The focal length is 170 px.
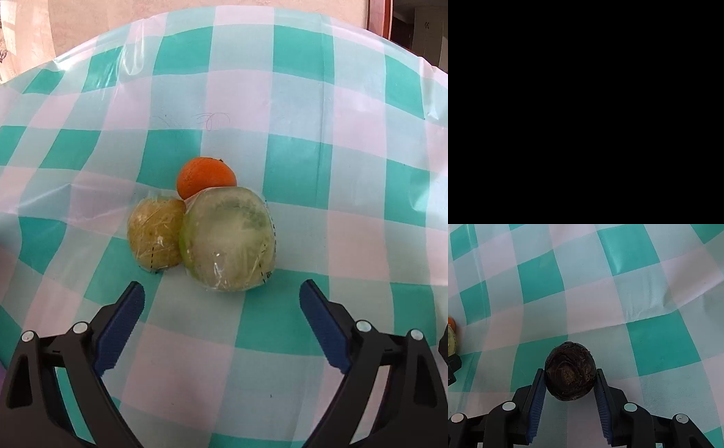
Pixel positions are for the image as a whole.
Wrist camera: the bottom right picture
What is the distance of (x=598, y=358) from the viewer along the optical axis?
0.482 ft

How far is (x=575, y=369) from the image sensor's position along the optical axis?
4.25 inches

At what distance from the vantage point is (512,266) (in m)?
0.203

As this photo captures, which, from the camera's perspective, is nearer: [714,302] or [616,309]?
[714,302]

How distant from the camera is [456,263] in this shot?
8.03 inches

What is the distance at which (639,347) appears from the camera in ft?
0.468

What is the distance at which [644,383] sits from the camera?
12.3cm

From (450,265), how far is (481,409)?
23.7 cm

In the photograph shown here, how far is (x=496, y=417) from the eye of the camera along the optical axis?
65 millimetres

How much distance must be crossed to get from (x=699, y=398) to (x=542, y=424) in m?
0.121

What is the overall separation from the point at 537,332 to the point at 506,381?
0.203 ft

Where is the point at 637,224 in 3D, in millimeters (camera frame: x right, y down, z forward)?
(61, -125, 161)

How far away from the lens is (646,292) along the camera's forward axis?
167 millimetres

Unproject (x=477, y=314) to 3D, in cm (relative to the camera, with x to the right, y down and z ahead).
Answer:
(-16.1, -3.2, 22.2)

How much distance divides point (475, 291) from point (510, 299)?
0.216 ft

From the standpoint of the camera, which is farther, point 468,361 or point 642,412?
point 468,361

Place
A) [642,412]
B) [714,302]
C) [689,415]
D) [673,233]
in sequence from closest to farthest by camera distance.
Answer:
1. [642,412]
2. [689,415]
3. [714,302]
4. [673,233]
